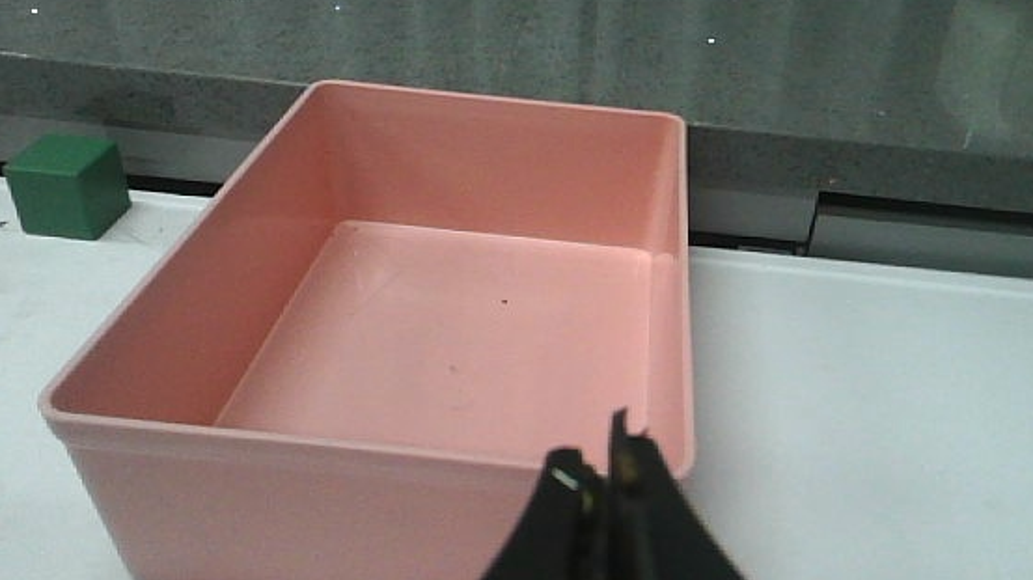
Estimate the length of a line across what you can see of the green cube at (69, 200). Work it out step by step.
Actual size ~ 7.0 cm
Endpoints: (55, 135), (78, 237)
Size in the image = sqrt((78 - 55)**2 + (237 - 135)**2) = 105 px
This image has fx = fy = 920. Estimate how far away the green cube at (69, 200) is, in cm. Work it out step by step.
Distance from the camera = focal length * actual size / size in the image = 920 * 7.0 / 105 = 61.3 cm
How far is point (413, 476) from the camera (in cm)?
33.2
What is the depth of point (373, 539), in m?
0.358
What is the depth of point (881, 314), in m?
0.592
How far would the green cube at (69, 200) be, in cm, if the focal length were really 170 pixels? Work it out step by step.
Distance from the camera = focal length * actual size / size in the image = 170 * 7.0 / 105 = 11.3 cm
